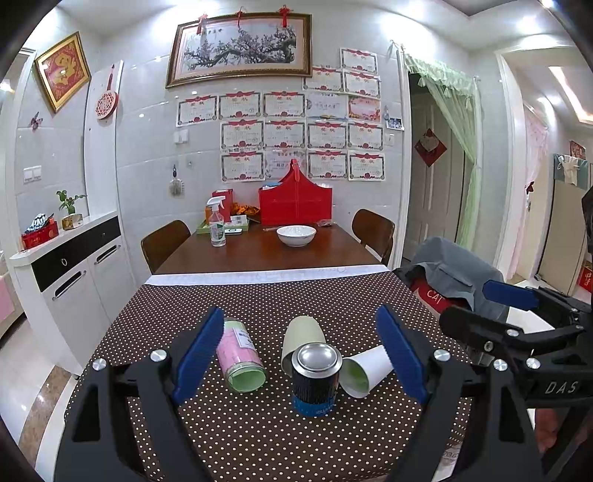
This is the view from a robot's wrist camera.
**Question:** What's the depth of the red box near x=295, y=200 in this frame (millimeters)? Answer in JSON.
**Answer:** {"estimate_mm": 1238}

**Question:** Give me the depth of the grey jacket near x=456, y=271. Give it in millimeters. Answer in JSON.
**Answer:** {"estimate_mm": 662}

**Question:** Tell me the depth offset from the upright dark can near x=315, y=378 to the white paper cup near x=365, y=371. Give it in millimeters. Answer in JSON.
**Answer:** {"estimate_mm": 43}

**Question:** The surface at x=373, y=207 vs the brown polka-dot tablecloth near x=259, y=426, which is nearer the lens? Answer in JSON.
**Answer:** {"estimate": "brown polka-dot tablecloth near x=259, y=426"}

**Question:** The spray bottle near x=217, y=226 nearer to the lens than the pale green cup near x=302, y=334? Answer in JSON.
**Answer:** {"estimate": false}

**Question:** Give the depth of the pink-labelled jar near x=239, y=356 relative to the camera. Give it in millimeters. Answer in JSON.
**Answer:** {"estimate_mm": 313}

